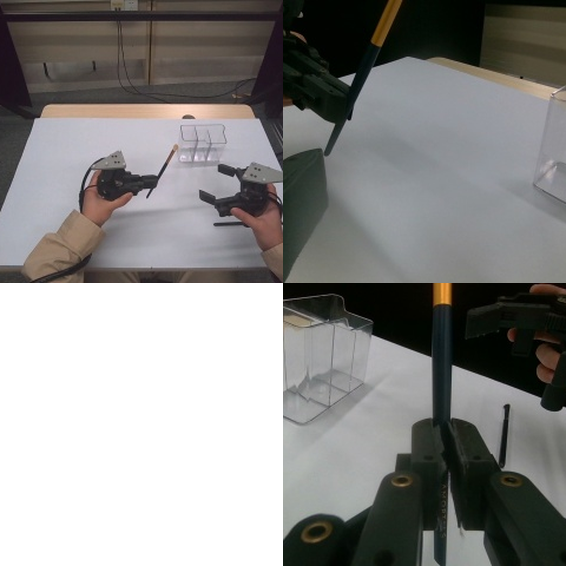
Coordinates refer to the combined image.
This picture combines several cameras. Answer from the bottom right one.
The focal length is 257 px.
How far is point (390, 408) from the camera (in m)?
0.32
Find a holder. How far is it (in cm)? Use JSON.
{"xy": [309, 354], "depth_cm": 22.3}
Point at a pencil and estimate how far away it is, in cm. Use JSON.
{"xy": [441, 358], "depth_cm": 9.1}
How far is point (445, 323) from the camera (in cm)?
9.0
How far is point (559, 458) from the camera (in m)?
0.33
